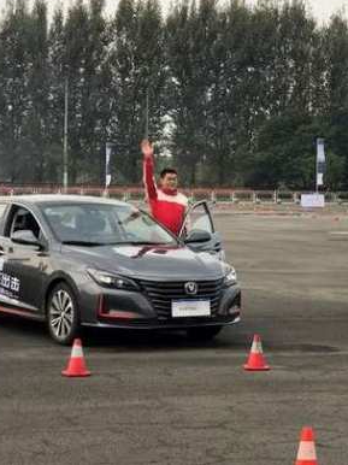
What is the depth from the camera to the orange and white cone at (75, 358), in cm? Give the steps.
Edges: (76, 338), (76, 377)
True size across the view ≈ 32.3 cm
Size in the image = 377 − 338 = 39 px
Focal length ≈ 1110 px
Distance = focal length × true size ÷ size in the image = 1110 × 32.3 ÷ 39 = 919.3 cm
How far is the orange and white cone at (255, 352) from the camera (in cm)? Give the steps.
Edges: (254, 334), (266, 371)
True size across the view ≈ 33.6 cm
Size in the image = √((266 − 254)² + (371 − 334)²) = 39 px
Distance = focal length × true size ÷ size in the image = 1110 × 33.6 ÷ 39 = 956.3 cm
